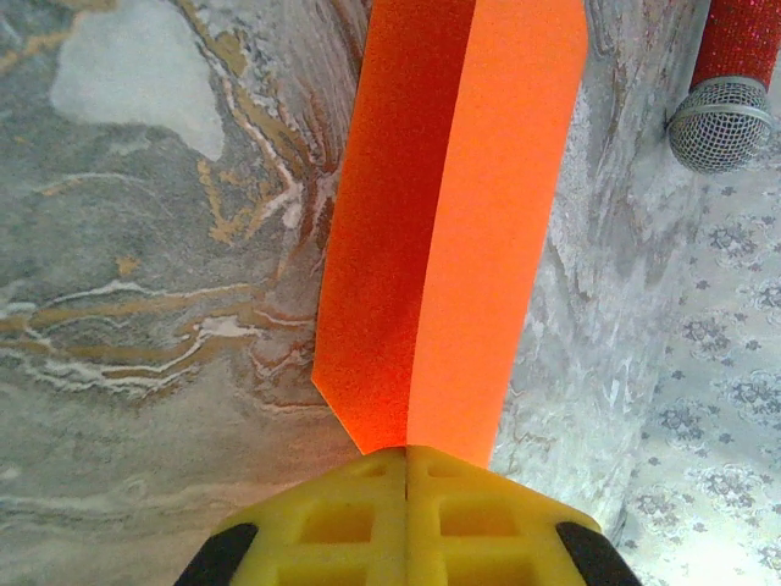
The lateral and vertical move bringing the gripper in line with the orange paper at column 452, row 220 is 1.1 cm right and 3.9 cm up.
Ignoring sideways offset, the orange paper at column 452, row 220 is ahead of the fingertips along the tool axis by 3.9 cm.
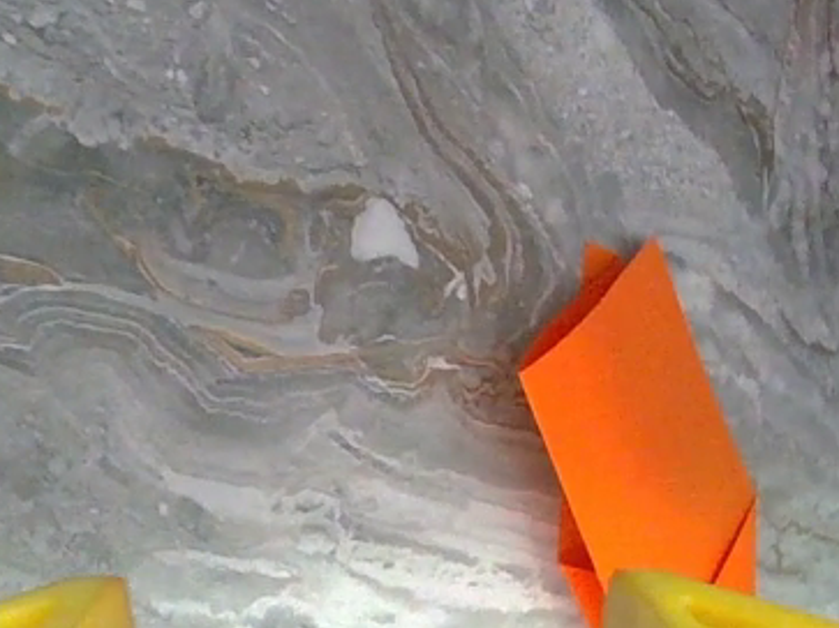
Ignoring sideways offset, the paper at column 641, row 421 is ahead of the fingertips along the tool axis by 16.1 cm.
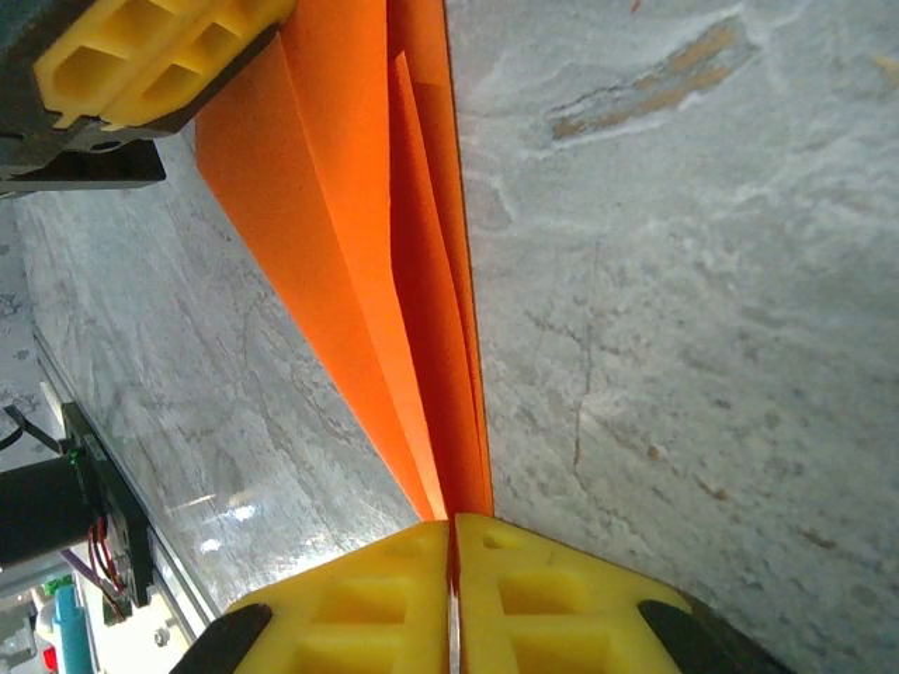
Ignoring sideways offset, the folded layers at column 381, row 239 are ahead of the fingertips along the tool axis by 2.8 cm.
